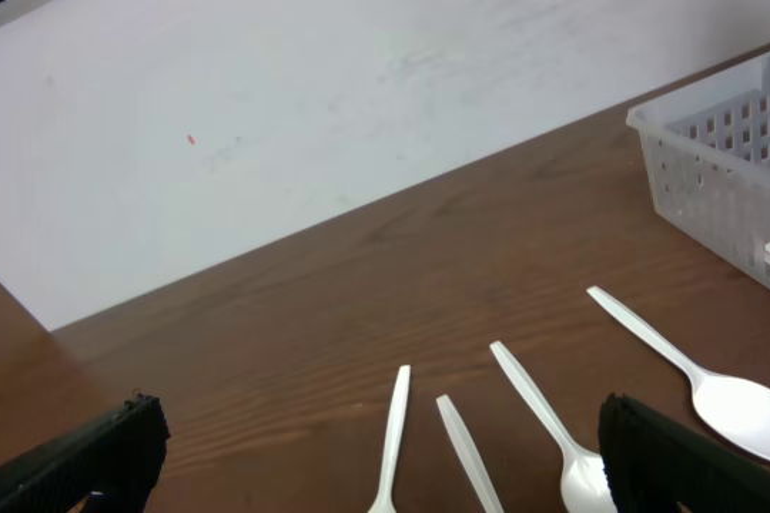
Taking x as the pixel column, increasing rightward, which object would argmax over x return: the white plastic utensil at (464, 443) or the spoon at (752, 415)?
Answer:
The spoon
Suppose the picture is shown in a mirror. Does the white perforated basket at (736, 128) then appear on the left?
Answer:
Yes
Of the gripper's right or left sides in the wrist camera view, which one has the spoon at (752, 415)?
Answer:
Right
